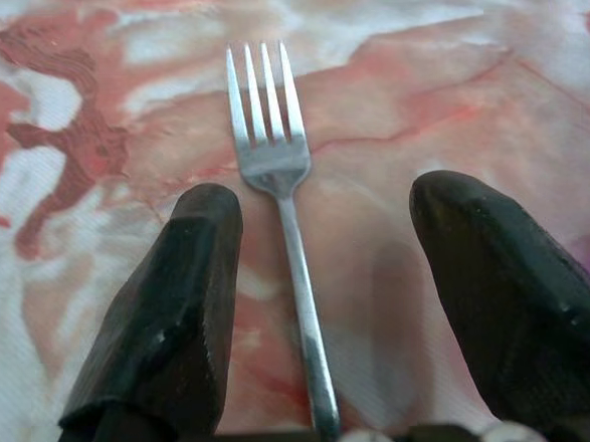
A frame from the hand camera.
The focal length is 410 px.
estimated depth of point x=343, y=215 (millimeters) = 125
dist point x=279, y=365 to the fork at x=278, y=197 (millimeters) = 49
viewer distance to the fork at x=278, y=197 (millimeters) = 125
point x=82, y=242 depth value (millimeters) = 122
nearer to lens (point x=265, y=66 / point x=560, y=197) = point x=560, y=197
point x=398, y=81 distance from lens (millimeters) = 159
